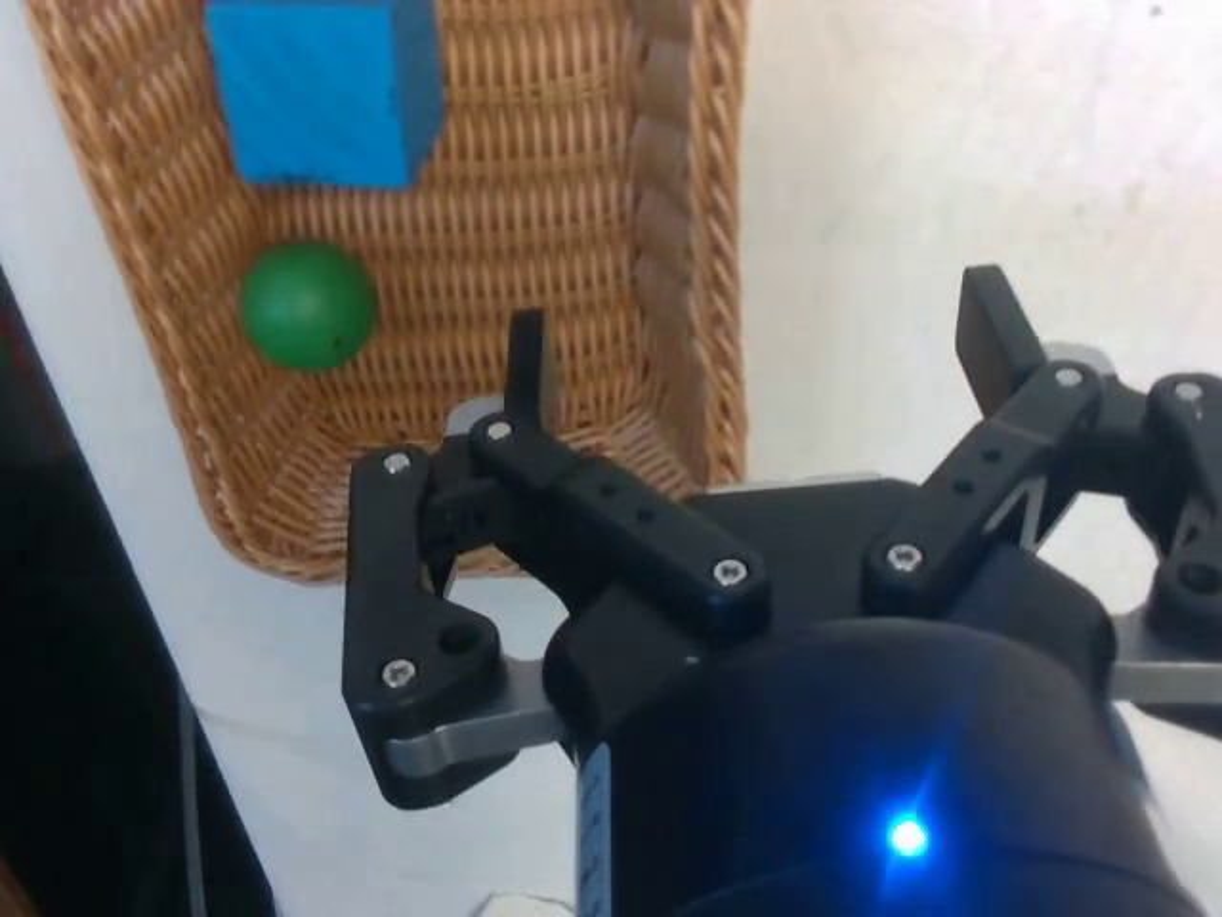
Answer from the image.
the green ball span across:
0.04 metres.
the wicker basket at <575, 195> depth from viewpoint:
0.39 metres.
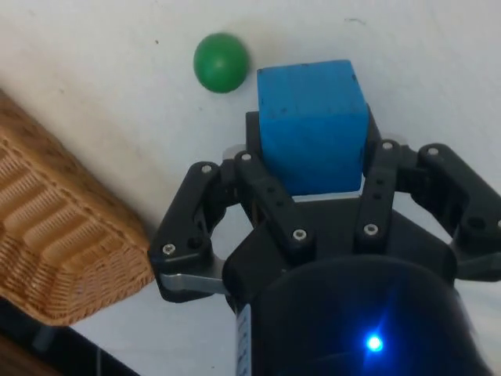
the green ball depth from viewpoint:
0.35 metres.
